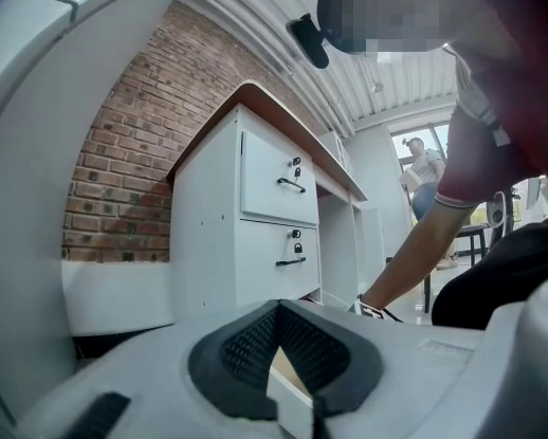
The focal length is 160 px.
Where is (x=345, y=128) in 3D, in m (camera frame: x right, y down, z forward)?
(1.377, -1.769, 2.734)

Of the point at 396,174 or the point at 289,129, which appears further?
the point at 396,174

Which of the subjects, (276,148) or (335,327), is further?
(276,148)

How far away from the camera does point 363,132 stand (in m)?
2.842

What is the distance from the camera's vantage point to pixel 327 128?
2756 millimetres

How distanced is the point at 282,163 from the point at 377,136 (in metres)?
3.392

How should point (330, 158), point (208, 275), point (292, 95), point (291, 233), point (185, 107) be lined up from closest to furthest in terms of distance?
point (208, 275), point (291, 233), point (330, 158), point (185, 107), point (292, 95)

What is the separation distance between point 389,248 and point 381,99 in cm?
271.5

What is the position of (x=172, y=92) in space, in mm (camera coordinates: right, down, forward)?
(-568, -725, 682)

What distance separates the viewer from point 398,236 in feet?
7.665

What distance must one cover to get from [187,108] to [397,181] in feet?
10.411

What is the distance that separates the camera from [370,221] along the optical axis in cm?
160.4

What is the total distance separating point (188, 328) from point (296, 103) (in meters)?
2.556

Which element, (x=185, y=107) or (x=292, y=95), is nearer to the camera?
(x=185, y=107)

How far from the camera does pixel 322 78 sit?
66.64 inches

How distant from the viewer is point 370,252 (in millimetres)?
1588

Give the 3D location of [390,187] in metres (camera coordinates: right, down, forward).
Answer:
(2.092, -0.581, 2.491)

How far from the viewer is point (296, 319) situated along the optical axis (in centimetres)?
8.4

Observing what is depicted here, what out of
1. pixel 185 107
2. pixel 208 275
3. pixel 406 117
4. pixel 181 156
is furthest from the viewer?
pixel 406 117

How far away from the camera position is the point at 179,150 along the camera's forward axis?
71.4 centimetres

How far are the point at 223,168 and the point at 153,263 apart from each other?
0.539 m

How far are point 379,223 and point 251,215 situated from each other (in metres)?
1.725

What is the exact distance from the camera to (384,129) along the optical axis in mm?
2586
